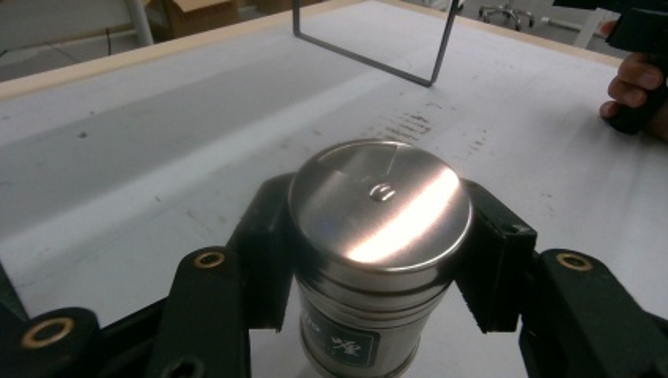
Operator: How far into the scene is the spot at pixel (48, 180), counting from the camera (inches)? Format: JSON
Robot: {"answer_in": 8}
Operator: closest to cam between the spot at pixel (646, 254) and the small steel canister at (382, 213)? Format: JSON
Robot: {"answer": "small steel canister at (382, 213)"}
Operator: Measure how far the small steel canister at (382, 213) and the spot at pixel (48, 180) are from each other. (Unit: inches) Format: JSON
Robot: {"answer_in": 10}
